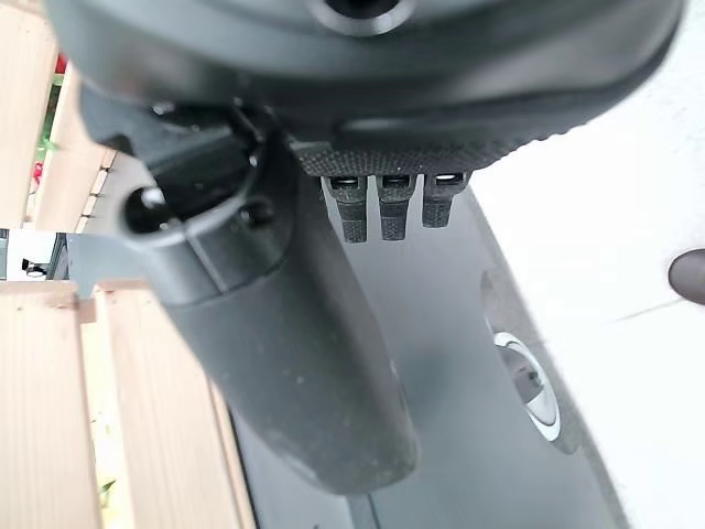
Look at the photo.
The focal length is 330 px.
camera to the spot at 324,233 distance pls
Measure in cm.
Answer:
roughly 7.0 centimetres
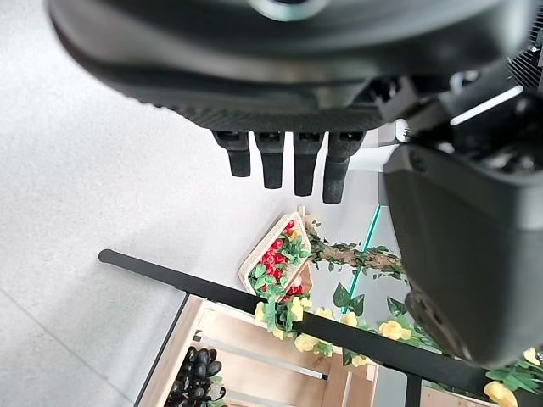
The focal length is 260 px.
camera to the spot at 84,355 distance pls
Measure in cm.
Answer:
roughly 57.9 centimetres
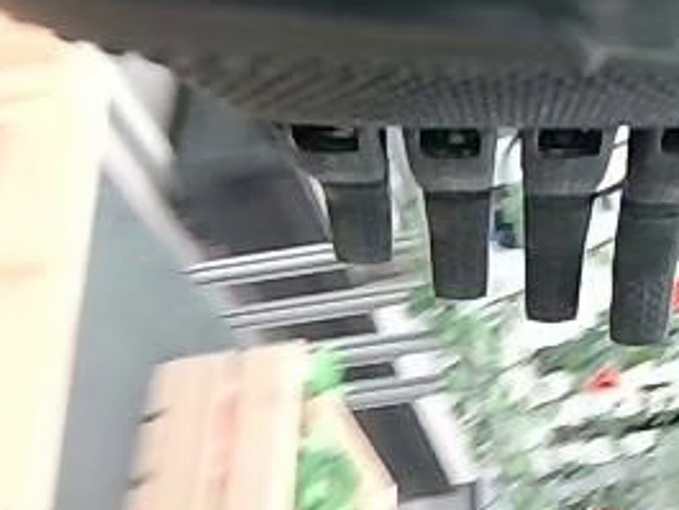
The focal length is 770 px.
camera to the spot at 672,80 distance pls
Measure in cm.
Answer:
roughly 6.6 centimetres
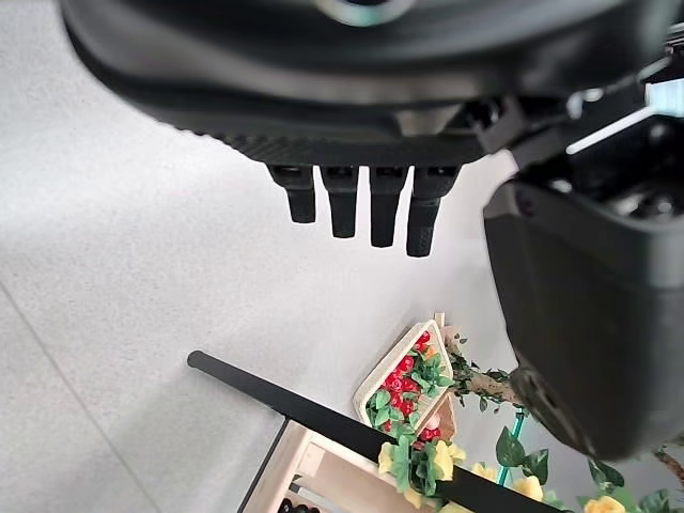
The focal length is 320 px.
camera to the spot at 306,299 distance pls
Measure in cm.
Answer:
roughly 81.7 centimetres
